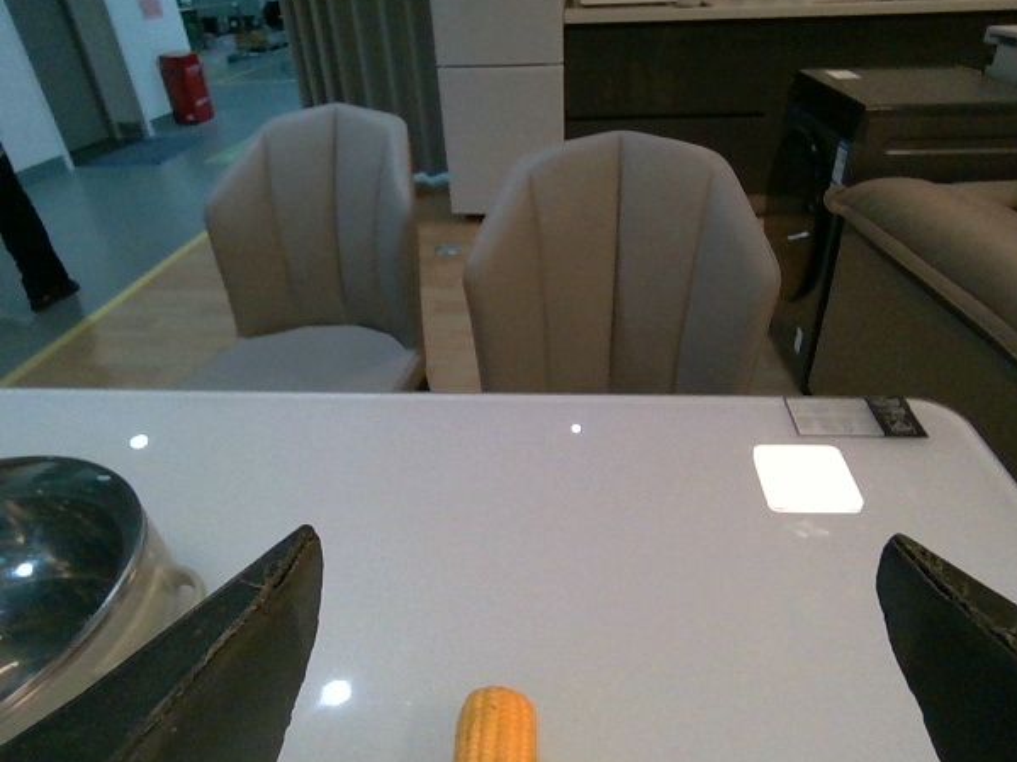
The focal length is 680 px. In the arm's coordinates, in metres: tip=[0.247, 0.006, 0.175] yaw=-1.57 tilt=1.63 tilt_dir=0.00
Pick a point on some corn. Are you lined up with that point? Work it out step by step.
Corn: at (496, 725)
Spot straight below the gripper: below the picture
Gap right in the picture ≈ -0.044 m
Gap up in the picture ≈ 0.177 m
Picture right, in the arm's axes = (cos(yaw), sin(yaw)) = (cos(-1.57), sin(-1.57)) = (0.001, -1.000)
Picture up, in the arm's axes = (-sin(yaw), cos(yaw)) = (1.000, 0.001)
Move = gap right × picture right + gap up × picture up = -0.044 × (0.001, -1.000) + 0.177 × (1.000, 0.001) = (0.177, 0.044) m
Goal = tip + move = (0.247, 0.006) + (0.177, 0.044) = (0.424, 0.050) m
Distance to move = √(0.177² + 0.044²) = 0.182 m
Lined up (within 0.02 m)? 0.182 ≥ 0.02, so no
